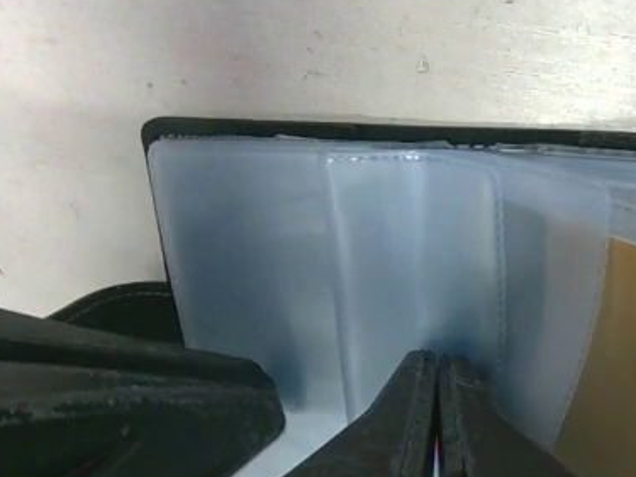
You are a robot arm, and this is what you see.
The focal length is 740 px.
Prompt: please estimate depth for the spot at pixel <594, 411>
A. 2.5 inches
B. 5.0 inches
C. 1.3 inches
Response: B

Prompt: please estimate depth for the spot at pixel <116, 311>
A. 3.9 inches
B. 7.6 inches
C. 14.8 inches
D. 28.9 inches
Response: B

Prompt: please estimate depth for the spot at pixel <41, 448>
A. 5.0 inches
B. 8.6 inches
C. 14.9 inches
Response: A

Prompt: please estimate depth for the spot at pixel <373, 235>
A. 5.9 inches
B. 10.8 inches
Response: A

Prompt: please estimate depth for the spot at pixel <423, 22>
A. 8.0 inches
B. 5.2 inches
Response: B

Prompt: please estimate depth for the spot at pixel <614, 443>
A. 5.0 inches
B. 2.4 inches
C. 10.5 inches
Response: A

